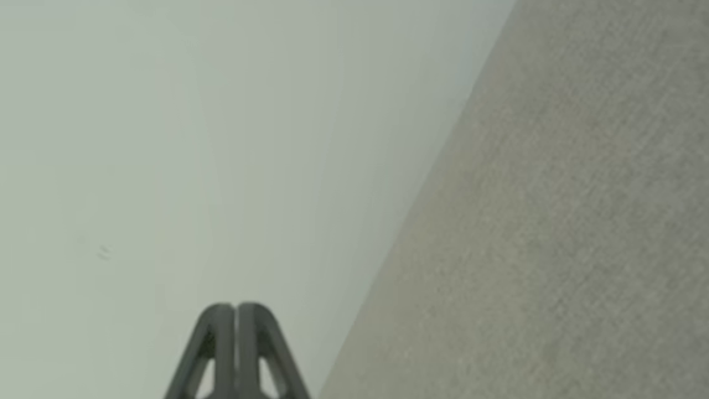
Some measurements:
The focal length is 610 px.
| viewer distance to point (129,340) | 71.8 cm |
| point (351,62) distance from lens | 59.0 cm |
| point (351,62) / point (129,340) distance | 42.7 cm |
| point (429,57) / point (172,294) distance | 37.8 cm |
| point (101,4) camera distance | 53.5 cm |
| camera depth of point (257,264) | 68.4 cm |
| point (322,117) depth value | 61.1 cm |
